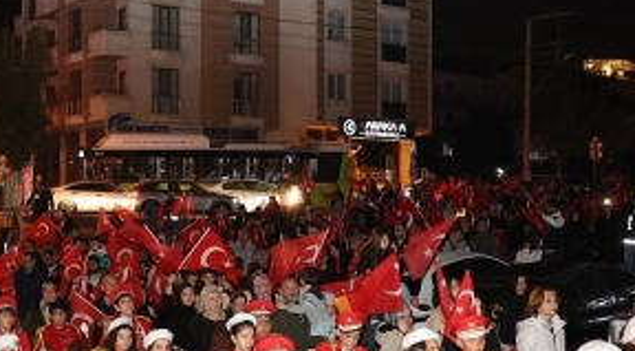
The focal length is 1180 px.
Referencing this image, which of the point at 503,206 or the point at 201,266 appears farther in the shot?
the point at 503,206

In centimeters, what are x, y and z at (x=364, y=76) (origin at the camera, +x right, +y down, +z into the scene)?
(237, -501, 6058)

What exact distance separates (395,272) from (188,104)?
147ft

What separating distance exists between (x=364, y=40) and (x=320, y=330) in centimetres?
4767

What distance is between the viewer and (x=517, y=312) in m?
15.2

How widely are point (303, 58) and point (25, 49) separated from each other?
2505 centimetres

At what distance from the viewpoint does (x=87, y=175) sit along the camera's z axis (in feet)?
143

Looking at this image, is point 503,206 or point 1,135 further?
point 1,135

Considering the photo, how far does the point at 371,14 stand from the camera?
2402 inches

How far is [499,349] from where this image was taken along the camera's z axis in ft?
41.3

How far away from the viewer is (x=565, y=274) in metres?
15.8

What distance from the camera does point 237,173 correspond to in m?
42.3

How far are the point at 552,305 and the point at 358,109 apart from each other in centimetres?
5081

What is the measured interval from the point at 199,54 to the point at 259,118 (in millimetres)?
4338

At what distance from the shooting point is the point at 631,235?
20.5m

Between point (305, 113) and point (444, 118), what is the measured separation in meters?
20.8

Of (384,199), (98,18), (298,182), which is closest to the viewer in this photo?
(384,199)

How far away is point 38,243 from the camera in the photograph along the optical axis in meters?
19.1

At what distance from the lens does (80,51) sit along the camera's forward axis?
55.9 meters

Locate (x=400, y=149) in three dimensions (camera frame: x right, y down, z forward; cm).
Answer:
(393, -125, 5716)

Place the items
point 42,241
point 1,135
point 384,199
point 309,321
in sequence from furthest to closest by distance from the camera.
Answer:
1. point 1,135
2. point 384,199
3. point 42,241
4. point 309,321

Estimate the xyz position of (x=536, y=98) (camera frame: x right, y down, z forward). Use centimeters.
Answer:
(1204, -421, 6657)
